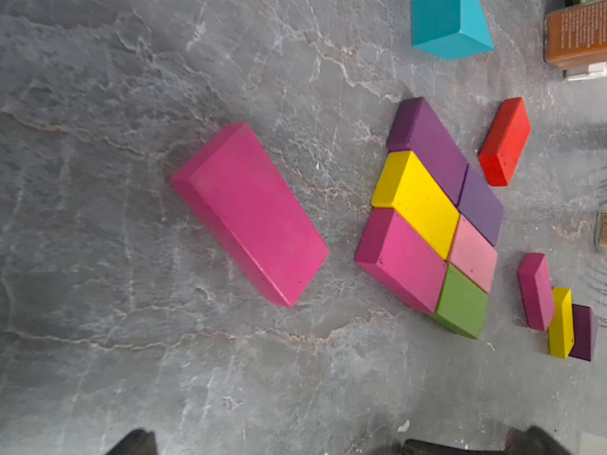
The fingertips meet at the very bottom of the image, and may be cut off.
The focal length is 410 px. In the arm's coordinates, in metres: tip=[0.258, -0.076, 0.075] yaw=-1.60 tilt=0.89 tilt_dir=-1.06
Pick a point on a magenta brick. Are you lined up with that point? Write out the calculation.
Magenta brick: at (229, 183)
Spot straight below the gripper: (191, 363)
Error right in the picture ≈ 0.007 m
Error up in the picture ≈ 0.058 m
Picture right, in the arm's axes = (cos(yaw), sin(yaw)) = (cos(-1.60), sin(-1.60)) = (-0.029, -1.000)
Picture up, in the arm's axes = (-sin(yaw), cos(yaw)) = (1.000, -0.029)
Move = error right × picture right + error up × picture up = 0.007 × (-0.029, -1.000) + 0.058 × (1.000, -0.029) = (0.058, -0.009) m
Target = tip + move = (0.258, -0.076) + (0.058, -0.009) = (0.316, -0.085) m
Length of the move = √(0.058² + (-0.009)²) = 0.059 m
Lined up (within 0.02 m)? 0.059 ≥ 0.02, so no
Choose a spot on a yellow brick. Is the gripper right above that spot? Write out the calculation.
Yellow brick: at (407, 190)
Spot straight below the gripper: (191, 363)
Error right in the picture ≈ 0.108 m
Error up in the picture ≈ 0.055 m
Picture right, in the arm's axes = (cos(yaw), sin(yaw)) = (cos(-1.60), sin(-1.60)) = (-0.029, -1.000)
Picture up, in the arm's axes = (-sin(yaw), cos(yaw)) = (1.000, -0.029)
Move = error right × picture right + error up × picture up = 0.108 × (-0.029, -1.000) + 0.055 × (1.000, -0.029) = (0.052, -0.110) m
Target = tip + move = (0.258, -0.076) + (0.052, -0.110) = (0.310, -0.186) m
Length of the move = √(0.052² + (-0.110)²) = 0.122 m
Lined up (within 0.02 m)? 0.122 ≥ 0.02, so no
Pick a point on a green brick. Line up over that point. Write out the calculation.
Green brick: at (460, 312)
Spot straight below the gripper: (191, 363)
Error right in the picture ≈ 0.165 m
Error up in the picture ≈ -0.014 m (as if seen from straight overhead; perspective puts the point's pixel above the landing spot)
Picture right, in the arm's axes = (cos(yaw), sin(yaw)) = (cos(-1.60), sin(-1.60)) = (-0.029, -1.000)
Picture up, in the arm's axes = (-sin(yaw), cos(yaw)) = (1.000, -0.029)
Move = error right × picture right + error up × picture up = 0.165 × (-0.029, -1.000) + (-0.014) × (1.000, -0.029) = (-0.019, -0.165) m
Target = tip + move = (0.258, -0.076) + (-0.019, -0.165) = (0.239, -0.241) m
Length of the move = √((-0.019)² + (-0.165)²) = 0.166 m
Lined up before the move (within 0.02 m)? 0.166 ≥ 0.02, so no
